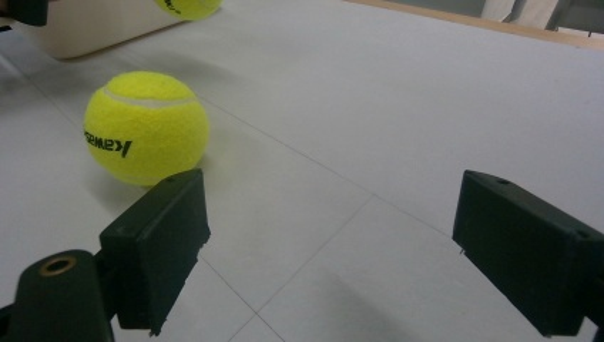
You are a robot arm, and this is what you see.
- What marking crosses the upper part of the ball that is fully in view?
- A curved white seam line
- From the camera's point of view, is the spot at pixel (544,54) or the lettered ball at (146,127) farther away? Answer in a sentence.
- From the camera's viewpoint, the farther of the lettered ball at (146,127) and the spot at pixel (544,54) is the spot at pixel (544,54).
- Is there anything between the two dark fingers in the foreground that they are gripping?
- No, the fingers are wide apart with nothing gripped between them.
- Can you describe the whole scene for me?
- A yellow tennis ball with black lettering sits on a pale surface marked with thin straight lines, near the left one of two dark gripper fingers. Part of another yellow ball shows at the top edge, close to a light-coloured container at the top left. The far edge of the surface has a wood-coloured strip.
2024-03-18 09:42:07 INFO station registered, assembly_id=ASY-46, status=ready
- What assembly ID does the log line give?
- ASY-46
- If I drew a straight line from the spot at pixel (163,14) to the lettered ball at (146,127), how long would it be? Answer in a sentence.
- From the spot at pixel (163,14) to the lettered ball at (146,127) it is 301 millimetres.
